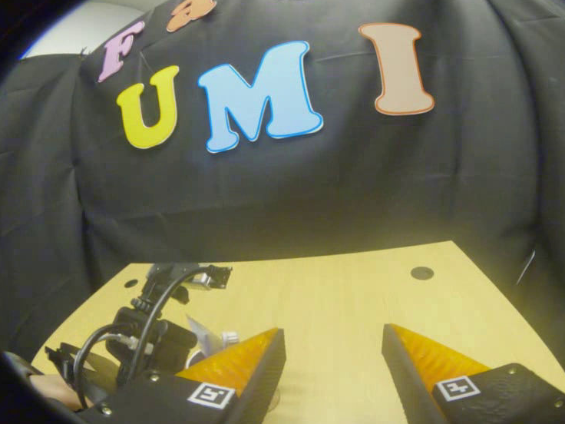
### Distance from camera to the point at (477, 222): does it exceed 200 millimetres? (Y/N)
Y.

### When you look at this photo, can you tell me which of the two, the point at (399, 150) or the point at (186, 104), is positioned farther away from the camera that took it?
point at (186, 104)

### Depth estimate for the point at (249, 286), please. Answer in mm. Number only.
575

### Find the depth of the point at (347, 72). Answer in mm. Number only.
476

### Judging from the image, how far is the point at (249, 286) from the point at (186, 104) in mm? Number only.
618

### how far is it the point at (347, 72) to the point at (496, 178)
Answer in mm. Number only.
474

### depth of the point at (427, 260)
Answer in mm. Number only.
518

